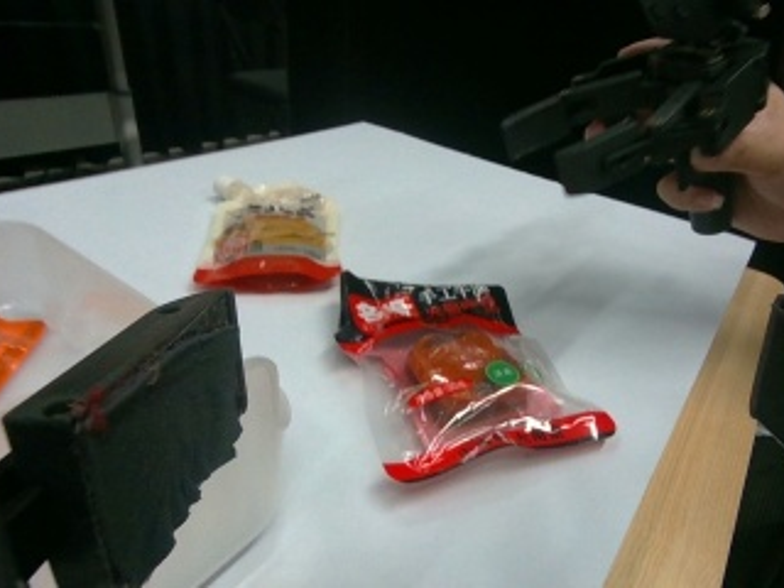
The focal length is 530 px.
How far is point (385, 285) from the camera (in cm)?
33.4
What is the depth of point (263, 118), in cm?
259.8
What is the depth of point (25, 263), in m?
0.27
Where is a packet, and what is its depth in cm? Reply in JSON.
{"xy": [270, 248], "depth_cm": 34.9}
